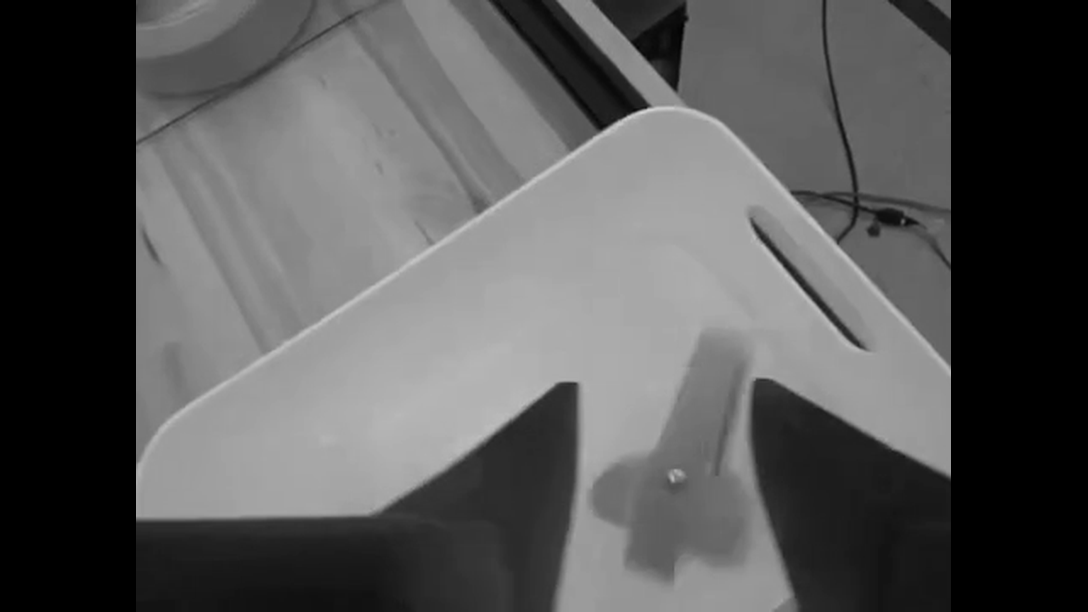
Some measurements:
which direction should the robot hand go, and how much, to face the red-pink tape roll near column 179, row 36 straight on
Left: 21.6 centimeters, then up: 8.5 centimeters.
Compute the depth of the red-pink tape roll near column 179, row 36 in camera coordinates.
25.7 centimeters.
